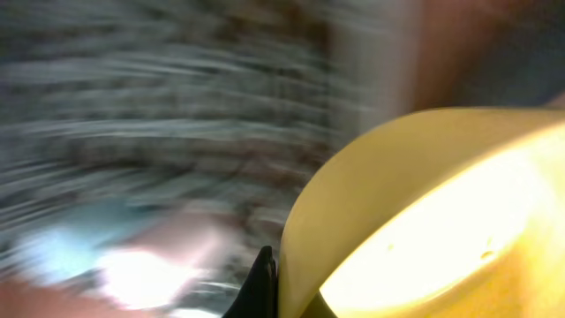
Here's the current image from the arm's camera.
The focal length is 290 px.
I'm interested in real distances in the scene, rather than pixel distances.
point-to-point distance the point at [335, 24]–the point at [212, 172] - 19 centimeters.
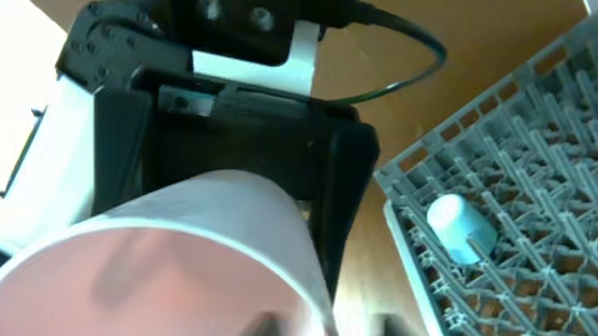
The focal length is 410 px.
point-to-point distance the point at [344, 172]–the point at [66, 320] - 10 centimeters.
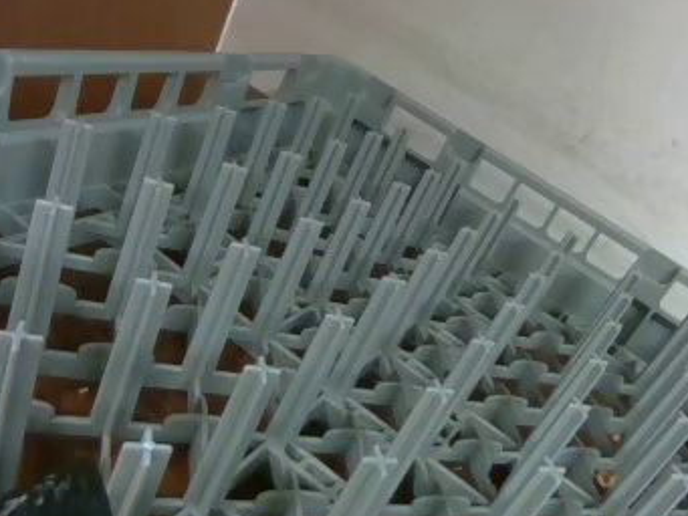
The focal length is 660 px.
point-to-point distance the point at [166, 394]–the point at [616, 424] - 30 centimeters.
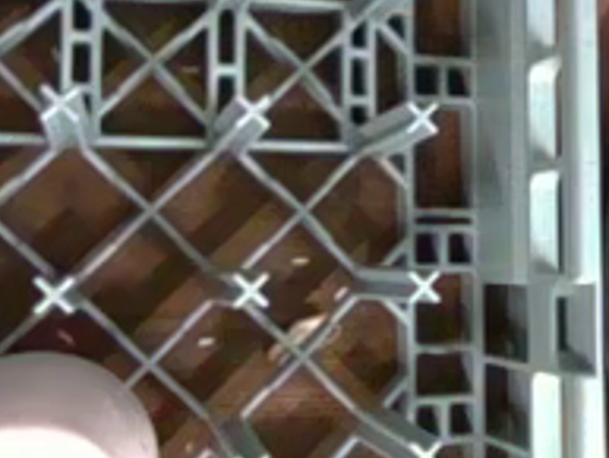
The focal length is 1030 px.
point-to-point distance the point at [414, 86]–the point at [216, 320] - 12 centimeters.
